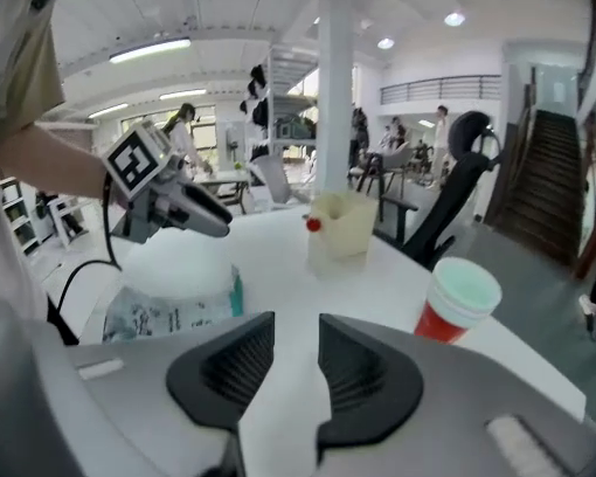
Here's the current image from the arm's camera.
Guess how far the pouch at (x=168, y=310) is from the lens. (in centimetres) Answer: 20 centimetres from the camera.
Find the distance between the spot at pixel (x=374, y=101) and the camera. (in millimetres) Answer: I'd say 4413 millimetres.
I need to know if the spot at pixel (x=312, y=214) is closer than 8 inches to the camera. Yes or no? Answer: No.
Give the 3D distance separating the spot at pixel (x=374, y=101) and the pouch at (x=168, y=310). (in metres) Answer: Roughly 6.68 metres.
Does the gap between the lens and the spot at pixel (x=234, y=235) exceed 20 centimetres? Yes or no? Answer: Yes.
